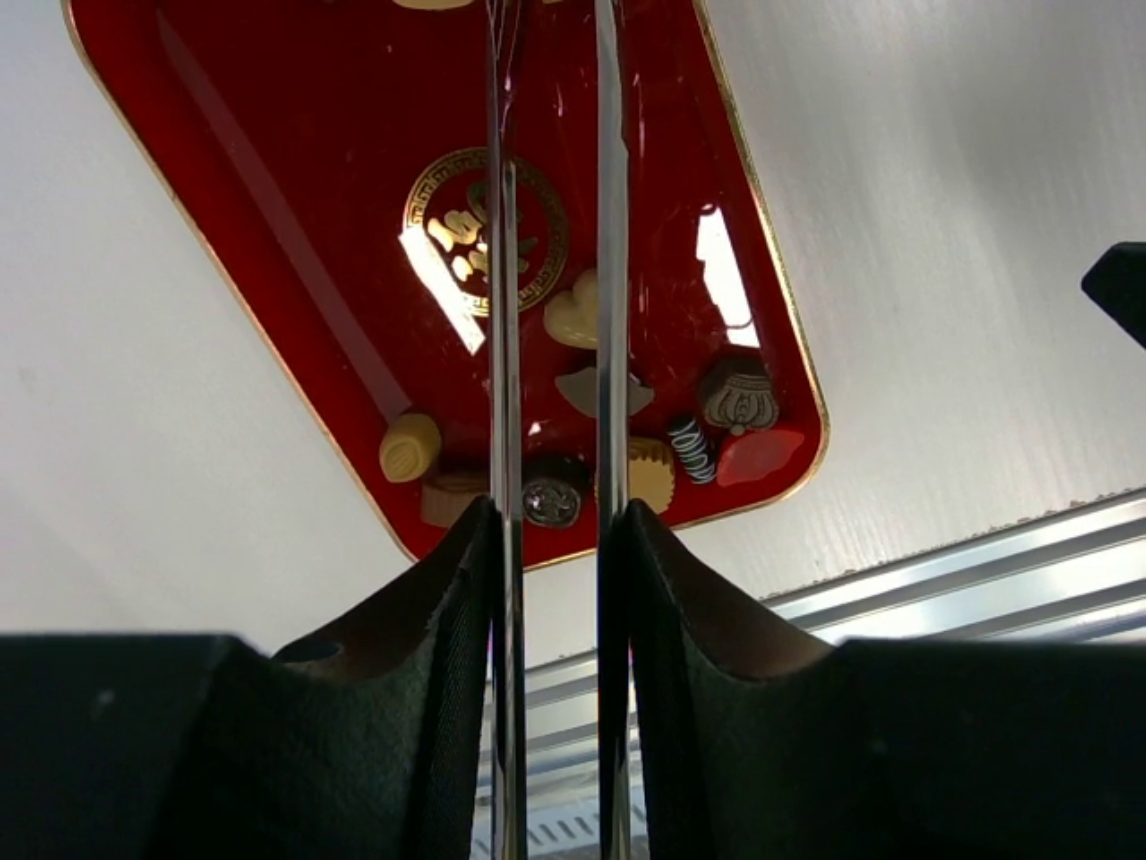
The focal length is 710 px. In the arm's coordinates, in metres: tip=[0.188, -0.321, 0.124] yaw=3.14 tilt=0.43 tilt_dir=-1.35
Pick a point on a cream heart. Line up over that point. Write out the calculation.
Cream heart: pixel (570, 312)
Going straight down, the gripper lands at: (591, 358)
Offset right in the image ≈ -0.007 m
Offset up in the image ≈ 0.015 m
Image right, in the arm's axes = (cos(yaw), sin(yaw)) = (cos(3.14), sin(3.14)) = (-1.000, 0.002)
Image up, in the arm's axes = (-sin(yaw), cos(yaw)) = (-0.002, -1.000)
Move = offset right * image right + offset up * image up = -0.007 * (-1.000, 0.002) + 0.015 * (-0.002, -1.000) = (0.007, -0.015) m
Target = tip + move = (0.188, -0.321) + (0.007, -0.015) = (0.195, -0.336) m
Distance to move = sqrt(0.007^2 + (-0.015)^2) = 0.017 m
Lined up already (within 0.02 m)? 0.017 < 0.02, so yes
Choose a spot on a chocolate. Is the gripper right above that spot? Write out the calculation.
Chocolate: pixel (690, 443)
Going straight down, the gripper lands at: (591, 358)
Offset right in the image ≈ 0.036 m
Offset up in the image ≈ -0.032 m
Image right, in the arm's axes = (cos(yaw), sin(yaw)) = (cos(3.14), sin(3.14)) = (-1.000, 0.002)
Image up, in the arm's axes = (-sin(yaw), cos(yaw)) = (-0.002, -1.000)
Move = offset right * image right + offset up * image up = 0.036 * (-1.000, 0.002) + (-0.032) * (-0.002, -1.000) = (-0.036, 0.032) m
Target = tip + move = (0.188, -0.321) + (-0.036, 0.032) = (0.152, -0.289) m
Distance to move = sqrt((-0.036)^2 + 0.032^2) = 0.048 m
Lined up (within 0.02 m)? 0.048 >= 0.02, so no
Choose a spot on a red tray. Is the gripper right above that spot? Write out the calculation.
Red tray: pixel (312, 129)
Going straight down, the gripper lands at: (591, 358)
Offset right in the image ≈ -0.090 m
Offset up in the image ≈ 0.070 m
Image right, in the arm's axes = (cos(yaw), sin(yaw)) = (cos(3.14), sin(3.14)) = (-1.000, 0.002)
Image up, in the arm's axes = (-sin(yaw), cos(yaw)) = (-0.002, -1.000)
Move = offset right * image right + offset up * image up = -0.090 * (-1.000, 0.002) + 0.070 * (-0.002, -1.000) = (0.090, -0.070) m
Target = tip + move = (0.188, -0.321) + (0.090, -0.070) = (0.278, -0.391) m
Distance to move = sqrt(0.090^2 + (-0.070)^2) = 0.114 m
Lined up (within 0.02 m)? 0.114 >= 0.02, so no
